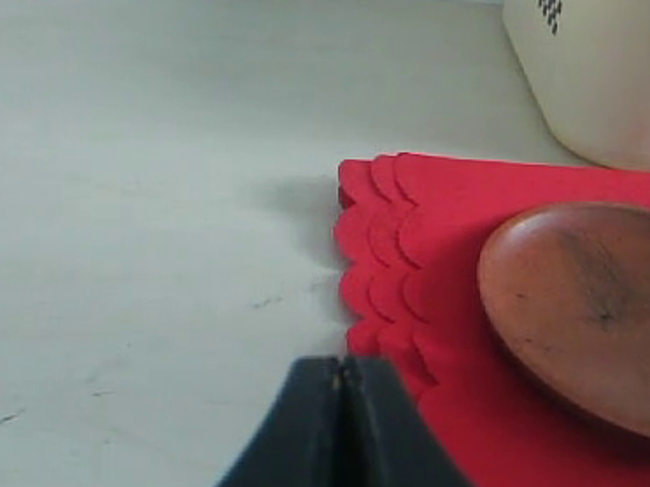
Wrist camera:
**Compute the norm of the vector from the spot at [270, 316] to the bare table located at [48, 249]. In cm, please. Tell me briefly.**
roughly 10.9 cm

**How far from the camera would you say the bare table located at [48, 249] is (cm)? Tell me briefly.**
Close to 39.7 cm.

**Say how far the spot at [88, 279] is from the spot at [191, 11]. In cm, please. Answer in a sentence.**
It comes to 28.2 cm.

**Looking at this photo, would you say the spot at [270, 316] is nearer to the camera than the spot at [305, 200]? (yes/no)**
yes

**If you measured from the camera, how much farther would the spot at [191, 11] be than the spot at [528, 456] (cm)? Tell me briefly.**
28.2 cm more distance.

**depth of the spot at [423, 18]
In cm, please. Tell me briefly.**
About 62.1 cm.

**Find the distance between the spot at [88, 279] and the camera. In cm, please. Answer in a sentence.**
The camera is 38.4 cm from the spot at [88, 279].

**please estimate depth for the spot at [51, 407]
In cm, please. Answer in a sentence.**
I'd say 33.0 cm.

